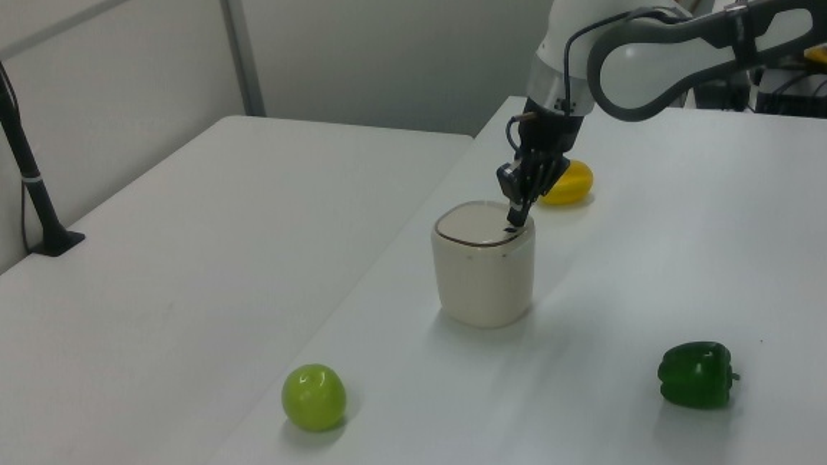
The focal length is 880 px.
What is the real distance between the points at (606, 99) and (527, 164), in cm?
18.9
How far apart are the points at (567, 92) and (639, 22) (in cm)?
13.3
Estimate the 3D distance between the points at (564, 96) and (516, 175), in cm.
11.7
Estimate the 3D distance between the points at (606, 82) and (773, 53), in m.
0.164
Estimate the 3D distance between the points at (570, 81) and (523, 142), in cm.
10.5
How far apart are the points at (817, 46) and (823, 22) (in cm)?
3.1
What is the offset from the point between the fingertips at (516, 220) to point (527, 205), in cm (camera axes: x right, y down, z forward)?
1.4, -1.7, -2.0
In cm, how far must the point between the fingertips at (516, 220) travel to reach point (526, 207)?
3.2
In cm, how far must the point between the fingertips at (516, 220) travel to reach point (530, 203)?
3.6
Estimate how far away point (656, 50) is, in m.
0.885
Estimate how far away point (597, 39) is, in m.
0.987
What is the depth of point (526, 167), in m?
1.103
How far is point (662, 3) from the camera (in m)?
0.963
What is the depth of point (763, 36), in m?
0.853
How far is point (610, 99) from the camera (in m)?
0.922
